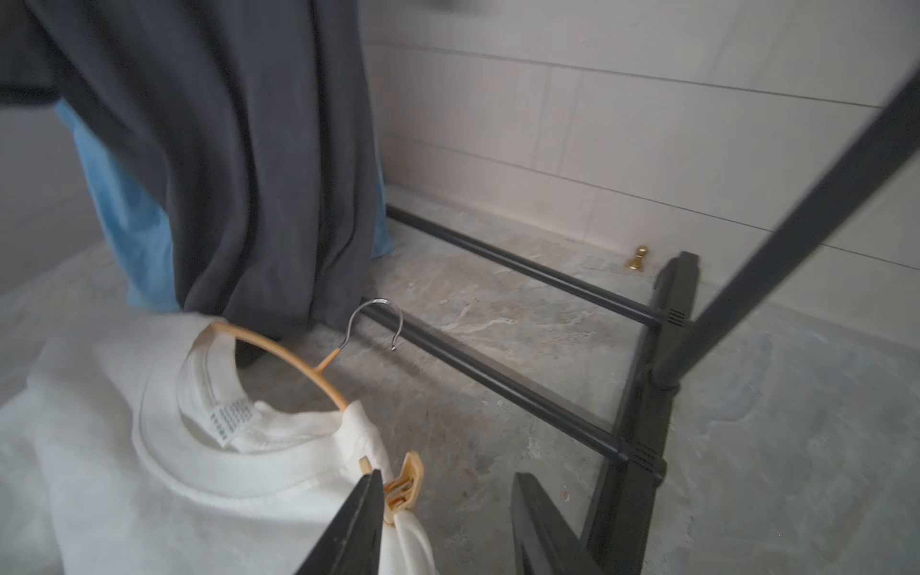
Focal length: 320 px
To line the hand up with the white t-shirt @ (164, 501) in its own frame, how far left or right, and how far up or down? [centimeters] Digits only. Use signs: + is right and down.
[-17.0, 9.7]
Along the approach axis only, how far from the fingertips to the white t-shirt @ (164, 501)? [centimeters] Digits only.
6.0
